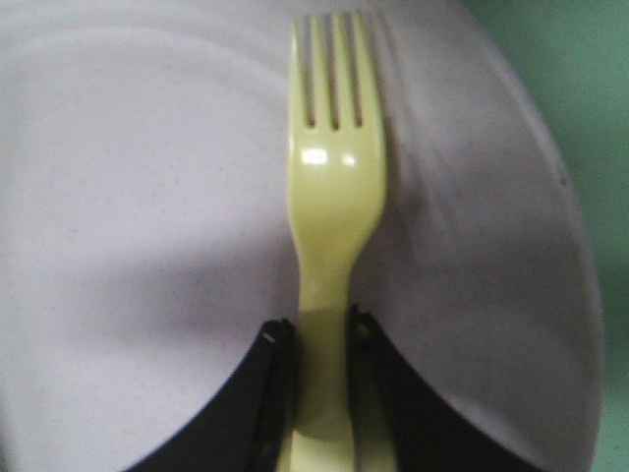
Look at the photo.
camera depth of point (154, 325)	13.4 centimeters
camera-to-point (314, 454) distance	11.2 centimeters
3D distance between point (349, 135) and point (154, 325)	7.5 centimeters
